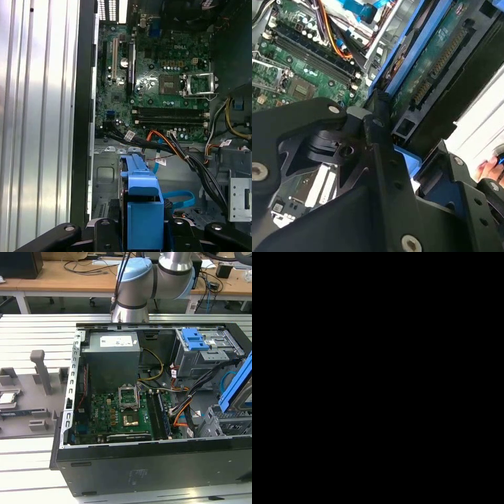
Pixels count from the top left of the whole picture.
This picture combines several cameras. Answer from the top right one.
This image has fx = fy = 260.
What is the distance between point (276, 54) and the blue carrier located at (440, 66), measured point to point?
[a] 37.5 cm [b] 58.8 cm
a
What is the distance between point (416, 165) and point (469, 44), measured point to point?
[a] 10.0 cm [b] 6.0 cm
b
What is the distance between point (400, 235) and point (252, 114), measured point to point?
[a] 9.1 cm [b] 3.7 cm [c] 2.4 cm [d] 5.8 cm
d
